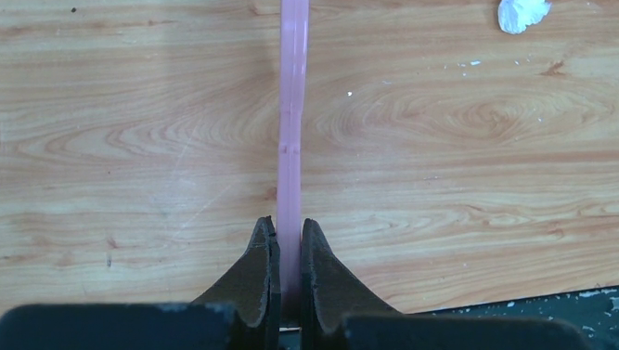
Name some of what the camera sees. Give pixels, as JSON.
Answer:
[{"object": "thin pink flat scraper", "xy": [293, 92]}]

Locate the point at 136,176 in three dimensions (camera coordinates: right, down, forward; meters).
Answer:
(-0.131, 0.001, 0.299)

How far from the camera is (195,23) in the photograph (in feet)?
0.972

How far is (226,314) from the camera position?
3.4 centimetres

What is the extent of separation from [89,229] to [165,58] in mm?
141

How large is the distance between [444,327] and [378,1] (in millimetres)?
326

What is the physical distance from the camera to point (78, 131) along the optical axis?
28.9 centimetres

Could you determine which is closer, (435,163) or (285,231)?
(285,231)

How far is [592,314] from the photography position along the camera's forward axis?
381mm

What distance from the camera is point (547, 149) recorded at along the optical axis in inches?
14.11

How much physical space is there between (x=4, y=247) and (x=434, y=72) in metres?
0.360

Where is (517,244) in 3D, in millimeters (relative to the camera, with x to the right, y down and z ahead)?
(186, 62, 363)

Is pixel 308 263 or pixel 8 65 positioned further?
pixel 8 65

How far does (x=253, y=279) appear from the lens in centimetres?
8.7

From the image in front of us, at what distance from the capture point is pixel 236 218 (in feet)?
1.037

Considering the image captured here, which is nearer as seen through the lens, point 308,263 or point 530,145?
point 308,263

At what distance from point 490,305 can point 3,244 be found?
40.3cm

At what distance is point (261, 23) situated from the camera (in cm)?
30.4
